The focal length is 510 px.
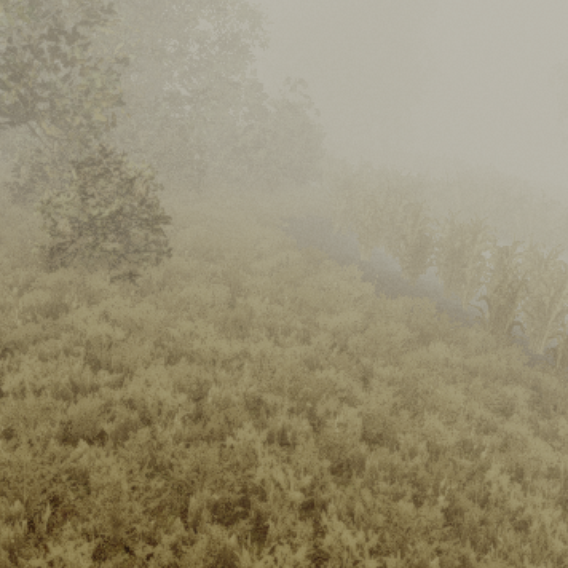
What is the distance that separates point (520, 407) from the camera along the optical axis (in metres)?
7.19

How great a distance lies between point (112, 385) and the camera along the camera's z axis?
21.9 feet

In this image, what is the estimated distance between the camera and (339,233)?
678 inches

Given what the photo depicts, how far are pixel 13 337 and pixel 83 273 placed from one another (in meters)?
2.82

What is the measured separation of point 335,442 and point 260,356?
197 centimetres

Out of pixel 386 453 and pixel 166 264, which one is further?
pixel 166 264

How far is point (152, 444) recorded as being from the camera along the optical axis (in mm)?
5846

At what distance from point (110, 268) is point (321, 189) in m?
14.1

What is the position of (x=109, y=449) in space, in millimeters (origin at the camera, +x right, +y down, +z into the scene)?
(-1761, 1677, 5366)

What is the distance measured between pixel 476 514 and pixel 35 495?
159 inches

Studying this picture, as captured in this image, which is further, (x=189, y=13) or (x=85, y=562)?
(x=189, y=13)

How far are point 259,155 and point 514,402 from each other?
49.7 ft

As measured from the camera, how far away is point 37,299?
26.7 ft

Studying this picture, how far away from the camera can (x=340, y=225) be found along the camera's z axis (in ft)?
55.8

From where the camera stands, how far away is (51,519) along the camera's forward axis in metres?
4.68

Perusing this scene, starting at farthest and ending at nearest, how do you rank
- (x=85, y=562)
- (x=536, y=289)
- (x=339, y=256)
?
(x=339, y=256) → (x=536, y=289) → (x=85, y=562)

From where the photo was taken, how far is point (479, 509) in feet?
16.0

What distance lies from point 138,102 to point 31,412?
14120 mm

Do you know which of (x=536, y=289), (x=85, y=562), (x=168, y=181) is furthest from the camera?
(x=168, y=181)

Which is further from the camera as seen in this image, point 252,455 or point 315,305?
point 315,305
